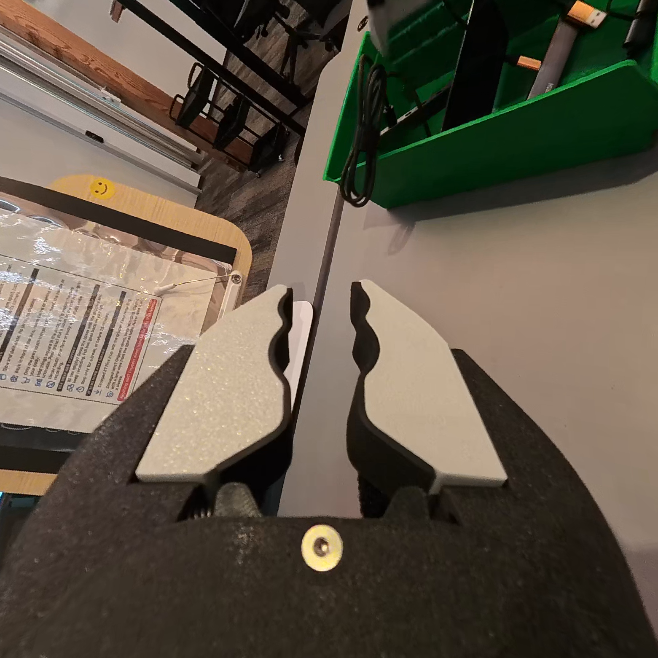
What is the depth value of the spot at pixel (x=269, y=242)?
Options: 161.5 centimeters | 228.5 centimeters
228.5 centimeters
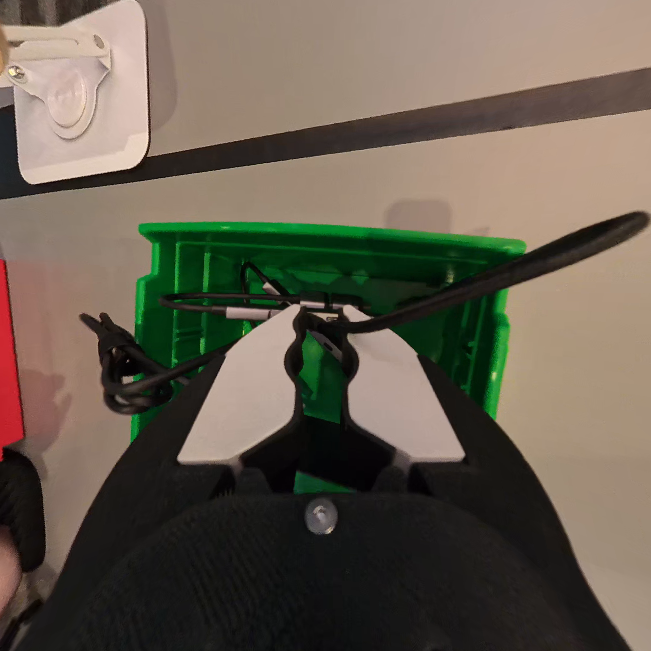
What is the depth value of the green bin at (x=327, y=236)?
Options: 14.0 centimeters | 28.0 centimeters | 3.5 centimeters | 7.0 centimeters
14.0 centimeters
